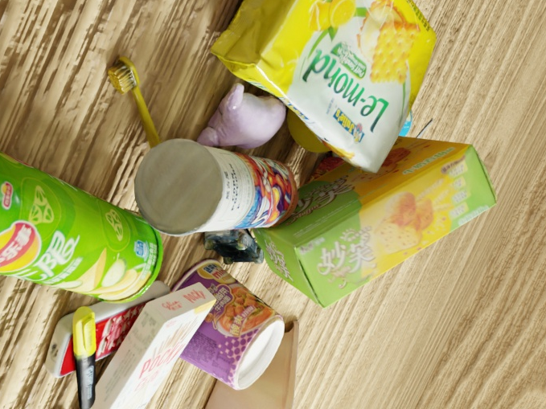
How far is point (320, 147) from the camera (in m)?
0.807
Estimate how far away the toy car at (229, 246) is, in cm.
75.8
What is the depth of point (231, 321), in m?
0.705
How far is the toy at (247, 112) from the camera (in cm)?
67.0
